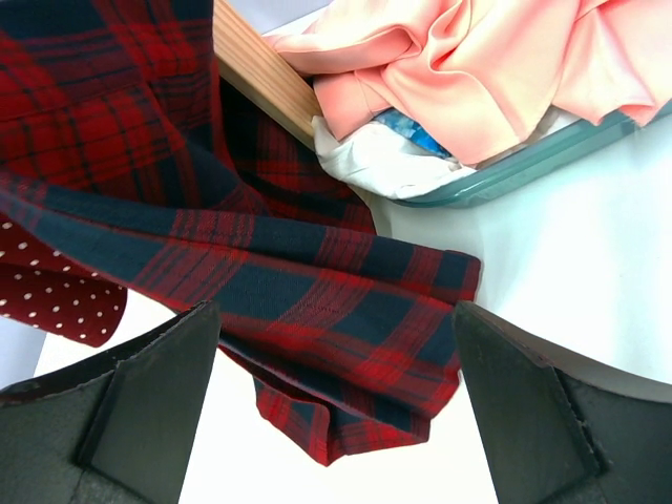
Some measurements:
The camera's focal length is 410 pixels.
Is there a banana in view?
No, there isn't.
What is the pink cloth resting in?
A teal-rimmed container.
Is the pink cloth at pixel (473, 63) nearer to the point the photo was taken from than pixel (512, 421)?
no
distance from camera to pixel (298, 466)? Give it in centimeters. Leave out the unit.
40
Which sits in front relative to the camera, pixel (66, 398) or pixel (656, 145)?
pixel (66, 398)
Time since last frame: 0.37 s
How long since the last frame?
0.37 s
Out of pixel (469, 40) and the red plaid cloth at pixel (263, 285), which one is the farther away?
pixel (469, 40)
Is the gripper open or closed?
Open.
